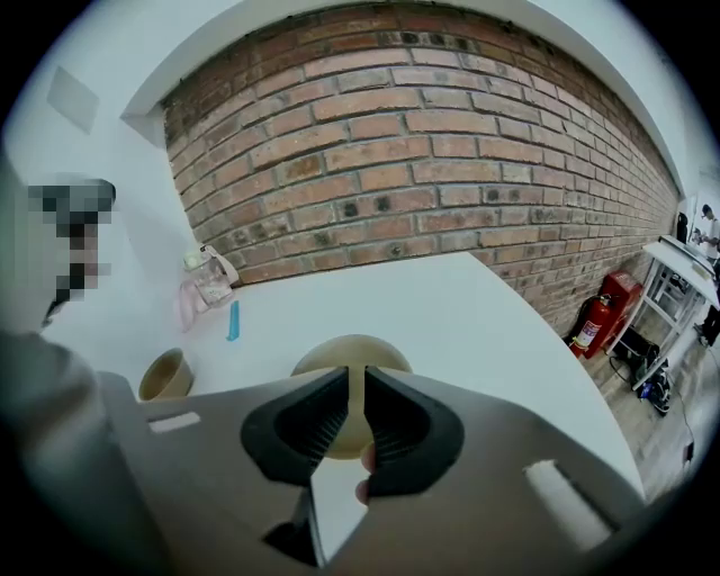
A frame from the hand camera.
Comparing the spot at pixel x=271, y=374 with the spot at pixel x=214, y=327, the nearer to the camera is the spot at pixel x=271, y=374.
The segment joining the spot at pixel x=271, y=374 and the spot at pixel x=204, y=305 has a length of 37.7 centimetres.
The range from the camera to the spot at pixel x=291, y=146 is 30.4 centimetres.
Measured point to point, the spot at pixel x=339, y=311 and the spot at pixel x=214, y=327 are 31.2 centimetres apart.
